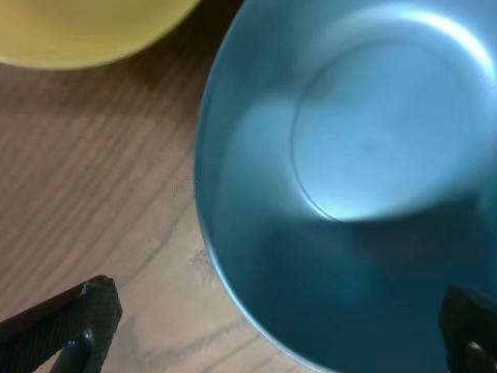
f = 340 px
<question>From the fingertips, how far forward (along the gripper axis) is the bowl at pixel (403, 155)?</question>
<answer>approx. 8.8 centimetres</answer>
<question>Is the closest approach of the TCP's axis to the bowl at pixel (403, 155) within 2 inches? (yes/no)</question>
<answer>no</answer>
